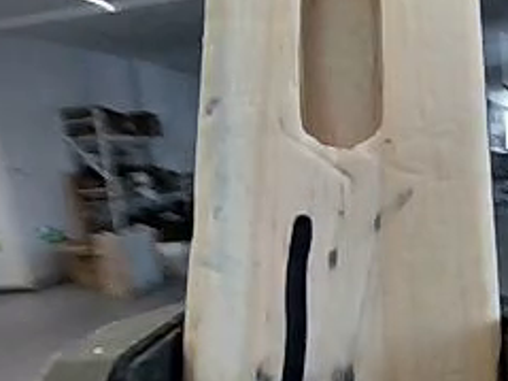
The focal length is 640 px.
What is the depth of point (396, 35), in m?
0.09
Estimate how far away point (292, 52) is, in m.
0.09
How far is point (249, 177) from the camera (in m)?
0.08
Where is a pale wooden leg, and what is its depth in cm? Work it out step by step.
Pixel: (343, 169)
Edge pixels: (192, 253), (496, 253)
Apparent span = 496 - 192 = 304 px
Real span ≈ 3.9 cm
Depth = focal length * real span / apparent span = 640 * 3.9 / 304 = 8.2 cm
